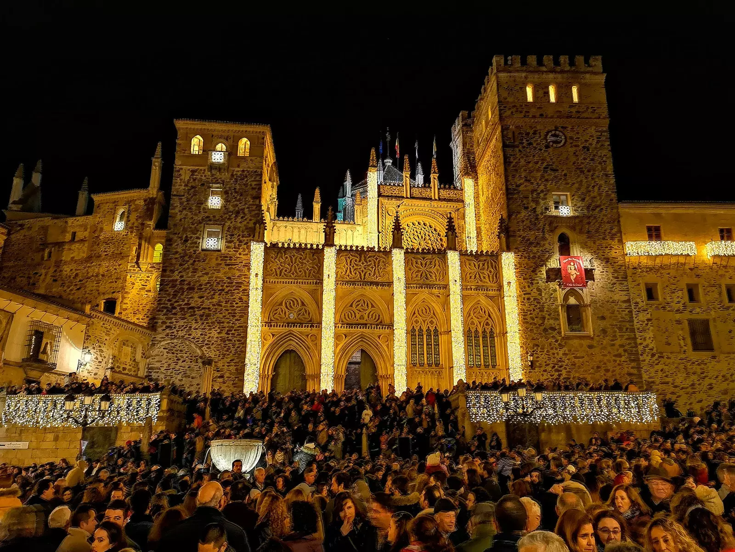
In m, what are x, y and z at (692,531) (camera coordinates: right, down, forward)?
(2.32, 1.83, 4.50)

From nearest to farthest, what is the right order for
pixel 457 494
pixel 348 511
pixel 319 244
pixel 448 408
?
pixel 348 511 → pixel 457 494 → pixel 448 408 → pixel 319 244

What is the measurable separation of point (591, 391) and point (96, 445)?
17582 millimetres

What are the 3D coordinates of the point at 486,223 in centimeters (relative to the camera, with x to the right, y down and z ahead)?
(694, -303, 3659)

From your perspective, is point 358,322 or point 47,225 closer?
point 358,322

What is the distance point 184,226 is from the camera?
30953 millimetres

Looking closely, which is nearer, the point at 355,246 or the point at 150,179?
the point at 355,246

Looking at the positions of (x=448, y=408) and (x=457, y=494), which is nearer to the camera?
(x=457, y=494)

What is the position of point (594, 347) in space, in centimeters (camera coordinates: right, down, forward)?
(1079, 340, 2992)

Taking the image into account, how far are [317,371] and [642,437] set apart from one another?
13748 mm

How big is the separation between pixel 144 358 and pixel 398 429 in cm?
1641

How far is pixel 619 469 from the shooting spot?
980 cm

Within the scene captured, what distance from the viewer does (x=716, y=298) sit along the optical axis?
31.3 meters

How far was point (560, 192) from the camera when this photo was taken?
107ft

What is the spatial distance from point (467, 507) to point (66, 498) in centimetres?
535

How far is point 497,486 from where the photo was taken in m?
8.61

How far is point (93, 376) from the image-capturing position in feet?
92.9

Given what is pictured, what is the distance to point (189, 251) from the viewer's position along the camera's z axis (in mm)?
30469

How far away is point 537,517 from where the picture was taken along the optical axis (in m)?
5.68

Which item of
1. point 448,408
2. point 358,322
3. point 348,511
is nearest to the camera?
point 348,511

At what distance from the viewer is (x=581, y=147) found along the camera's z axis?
109ft

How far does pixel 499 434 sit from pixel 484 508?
54.2 feet

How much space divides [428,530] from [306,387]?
81.0 feet
